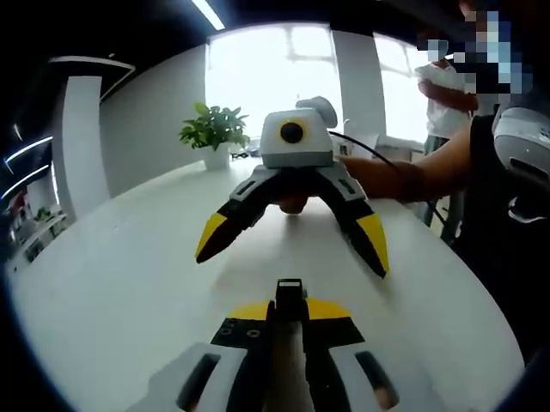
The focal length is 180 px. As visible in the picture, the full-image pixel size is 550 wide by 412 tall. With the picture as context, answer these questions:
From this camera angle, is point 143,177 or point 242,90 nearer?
point 242,90

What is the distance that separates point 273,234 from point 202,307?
133 millimetres

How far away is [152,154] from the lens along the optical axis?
2089 mm

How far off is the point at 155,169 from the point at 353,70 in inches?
123.14

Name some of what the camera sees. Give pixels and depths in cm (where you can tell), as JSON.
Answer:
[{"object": "round white table", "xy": [129, 275]}, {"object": "black plastic buckle", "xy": [290, 292], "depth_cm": 12.9}, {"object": "potted plant", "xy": [215, 133], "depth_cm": 74.6}]

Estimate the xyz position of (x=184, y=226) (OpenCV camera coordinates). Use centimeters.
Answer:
(-17.3, 1.8, 28.4)

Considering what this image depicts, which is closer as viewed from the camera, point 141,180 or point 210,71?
point 210,71

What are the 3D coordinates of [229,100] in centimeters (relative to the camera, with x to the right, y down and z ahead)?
(-71.7, -151.4, 197.6)

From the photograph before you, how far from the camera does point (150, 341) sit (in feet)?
0.302

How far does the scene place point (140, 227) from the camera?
0.294 m

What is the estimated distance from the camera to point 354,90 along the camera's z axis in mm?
1800

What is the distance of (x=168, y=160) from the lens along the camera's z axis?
2.157 meters

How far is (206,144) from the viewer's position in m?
0.813

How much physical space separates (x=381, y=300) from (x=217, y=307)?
13.9 centimetres

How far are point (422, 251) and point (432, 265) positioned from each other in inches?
1.04

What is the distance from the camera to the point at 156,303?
13.1 centimetres

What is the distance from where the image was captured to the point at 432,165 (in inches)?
11.12

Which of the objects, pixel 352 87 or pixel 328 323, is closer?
pixel 328 323
